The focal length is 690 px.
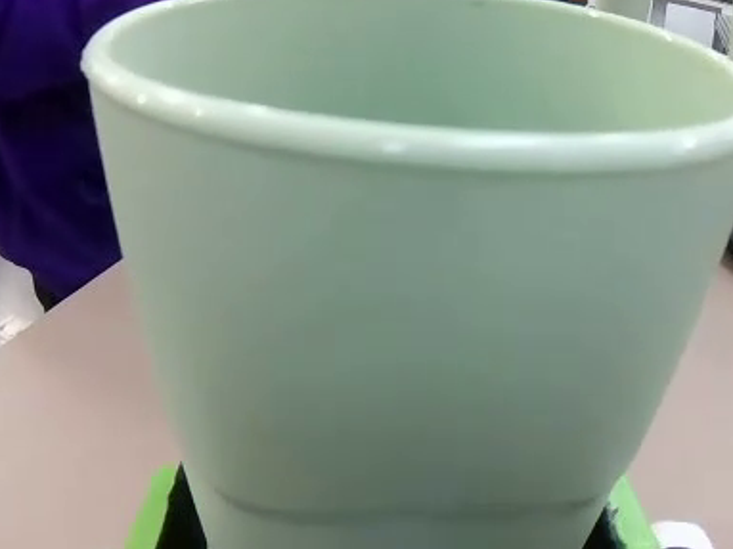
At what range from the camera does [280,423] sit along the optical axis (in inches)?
2.76

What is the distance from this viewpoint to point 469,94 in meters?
0.12

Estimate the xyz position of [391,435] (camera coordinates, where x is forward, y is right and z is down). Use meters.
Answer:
(0.068, 0.002, 0.016)

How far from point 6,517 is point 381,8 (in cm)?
19.6

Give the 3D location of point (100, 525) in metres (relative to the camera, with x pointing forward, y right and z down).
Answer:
(0.202, -0.086, 0.081)

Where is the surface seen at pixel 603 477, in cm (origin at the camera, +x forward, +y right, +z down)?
(8.6, 3.1, 2.7)

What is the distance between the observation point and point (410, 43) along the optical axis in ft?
0.38

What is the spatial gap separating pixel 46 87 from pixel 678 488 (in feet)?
1.55

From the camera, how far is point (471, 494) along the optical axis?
0.07 m

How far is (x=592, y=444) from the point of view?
77 mm

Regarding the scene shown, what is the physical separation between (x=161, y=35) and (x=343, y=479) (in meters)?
0.07

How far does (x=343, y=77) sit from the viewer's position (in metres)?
0.12

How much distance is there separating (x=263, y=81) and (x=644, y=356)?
7.3 cm

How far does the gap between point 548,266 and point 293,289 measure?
0.071 feet

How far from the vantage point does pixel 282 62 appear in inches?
4.34

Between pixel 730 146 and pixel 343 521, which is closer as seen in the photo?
pixel 730 146

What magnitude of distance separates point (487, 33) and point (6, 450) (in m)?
0.22

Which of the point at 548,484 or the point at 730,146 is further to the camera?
the point at 548,484

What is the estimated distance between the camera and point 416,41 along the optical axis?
115mm

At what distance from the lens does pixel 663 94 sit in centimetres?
9.3
